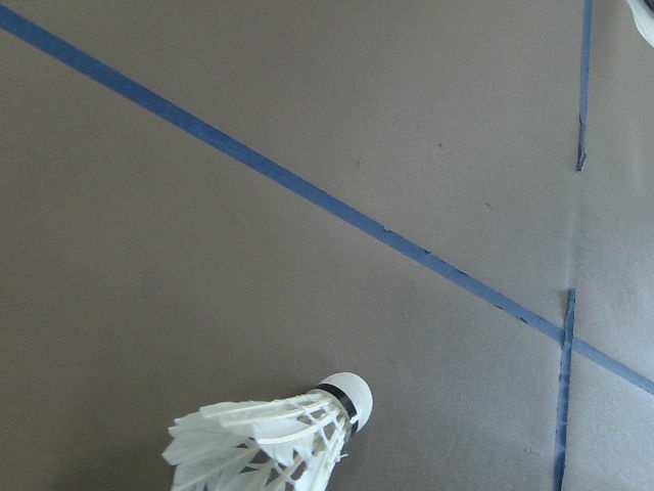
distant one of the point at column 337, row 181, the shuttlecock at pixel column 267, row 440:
The point at column 337, row 181
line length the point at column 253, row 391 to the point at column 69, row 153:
12.9 cm
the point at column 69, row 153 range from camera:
20.2 cm
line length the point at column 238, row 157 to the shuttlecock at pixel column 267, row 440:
14.1 cm
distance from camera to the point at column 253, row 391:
21.6 cm
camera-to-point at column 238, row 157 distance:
24.1 cm
